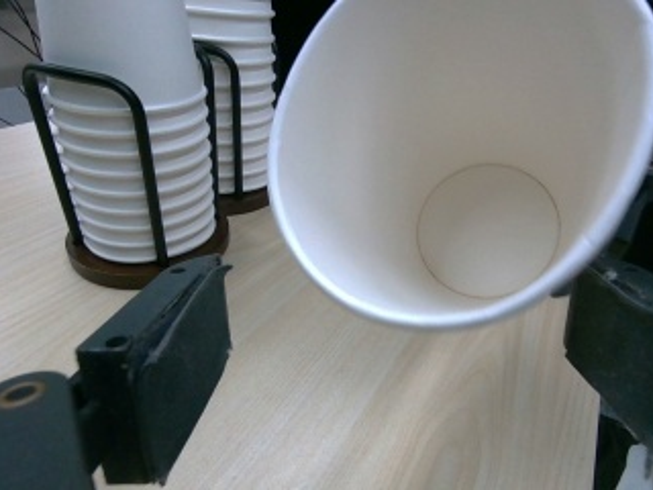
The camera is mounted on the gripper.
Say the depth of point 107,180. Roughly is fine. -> 26 centimeters
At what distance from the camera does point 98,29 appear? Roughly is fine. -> 23 centimeters
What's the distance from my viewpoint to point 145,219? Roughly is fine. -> 28 centimeters
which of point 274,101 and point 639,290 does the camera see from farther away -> Point 274,101
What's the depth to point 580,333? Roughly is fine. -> 8 centimeters
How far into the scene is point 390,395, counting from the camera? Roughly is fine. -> 23 centimeters
